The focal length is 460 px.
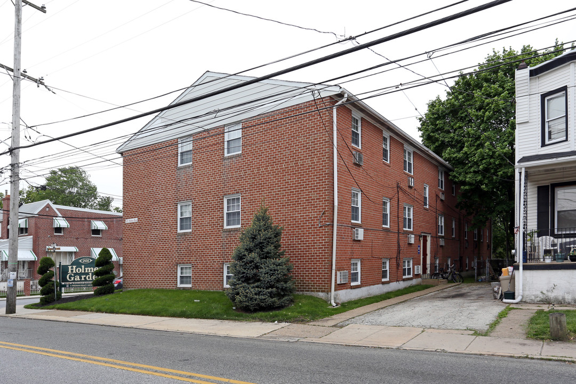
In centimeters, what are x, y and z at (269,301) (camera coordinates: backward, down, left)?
(-1440, 345, 58)

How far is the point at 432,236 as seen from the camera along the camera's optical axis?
1033 inches

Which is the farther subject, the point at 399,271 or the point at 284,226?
the point at 399,271

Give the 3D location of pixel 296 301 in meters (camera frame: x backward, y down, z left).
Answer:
(-15.25, 3.66, -0.29)

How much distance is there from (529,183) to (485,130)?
820cm

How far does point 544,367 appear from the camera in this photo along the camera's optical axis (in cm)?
751

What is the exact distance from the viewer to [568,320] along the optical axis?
10.8 metres

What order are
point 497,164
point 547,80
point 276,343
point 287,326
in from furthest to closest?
point 497,164 > point 547,80 > point 287,326 > point 276,343

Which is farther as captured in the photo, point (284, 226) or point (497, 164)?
point (497, 164)

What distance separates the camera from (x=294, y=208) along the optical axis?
16.9 meters

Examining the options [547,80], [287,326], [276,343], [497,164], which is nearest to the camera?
[276,343]

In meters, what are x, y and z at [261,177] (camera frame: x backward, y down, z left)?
(-17.94, -0.55, 1.04)

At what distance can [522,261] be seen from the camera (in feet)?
46.8

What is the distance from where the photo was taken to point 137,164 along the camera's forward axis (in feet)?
73.8

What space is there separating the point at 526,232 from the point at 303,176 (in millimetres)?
8014

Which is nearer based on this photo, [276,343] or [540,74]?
[276,343]

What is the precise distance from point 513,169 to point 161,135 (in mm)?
17398

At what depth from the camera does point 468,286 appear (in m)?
21.5

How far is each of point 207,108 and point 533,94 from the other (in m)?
12.8

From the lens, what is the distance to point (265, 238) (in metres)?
15.2

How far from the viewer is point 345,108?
17.5 m

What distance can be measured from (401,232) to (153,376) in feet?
55.6

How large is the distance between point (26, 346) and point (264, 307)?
6.85 meters
